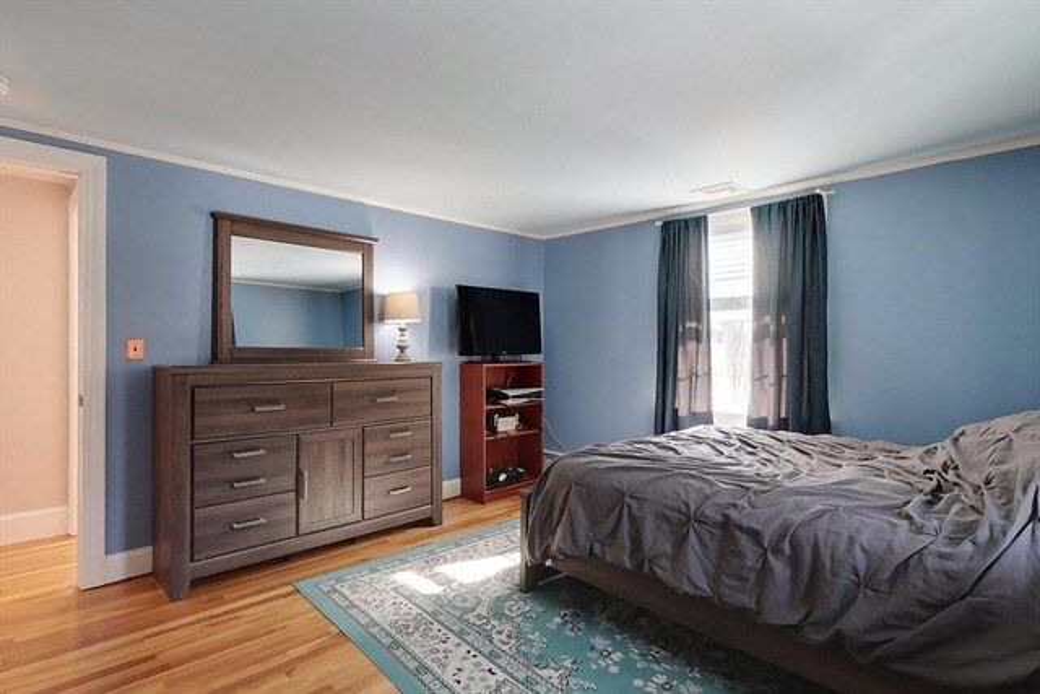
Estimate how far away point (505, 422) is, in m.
4.39
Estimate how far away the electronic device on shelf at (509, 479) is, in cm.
441.0
